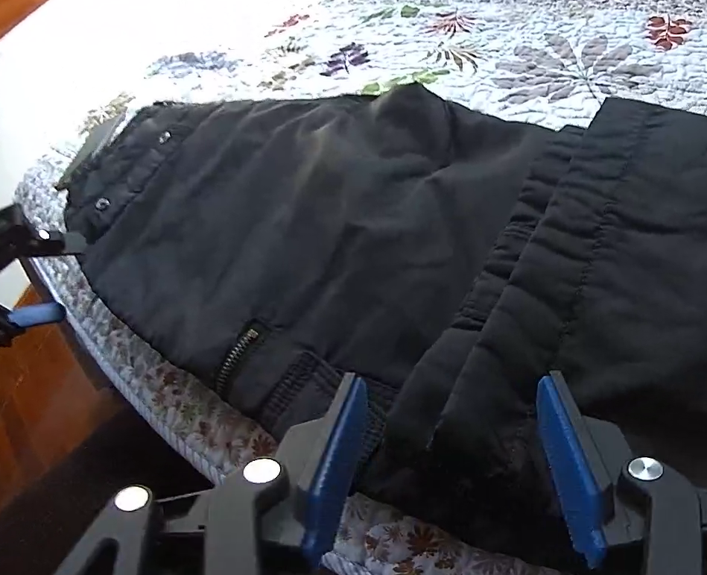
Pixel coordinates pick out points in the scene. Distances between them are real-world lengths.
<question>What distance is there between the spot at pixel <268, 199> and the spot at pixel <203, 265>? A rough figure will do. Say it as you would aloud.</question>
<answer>Two inches</answer>
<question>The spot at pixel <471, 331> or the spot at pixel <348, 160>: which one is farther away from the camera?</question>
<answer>The spot at pixel <348, 160></answer>
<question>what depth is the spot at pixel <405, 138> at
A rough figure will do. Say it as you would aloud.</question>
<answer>Eleven inches</answer>
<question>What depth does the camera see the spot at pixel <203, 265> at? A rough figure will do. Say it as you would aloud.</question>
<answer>Eleven inches</answer>
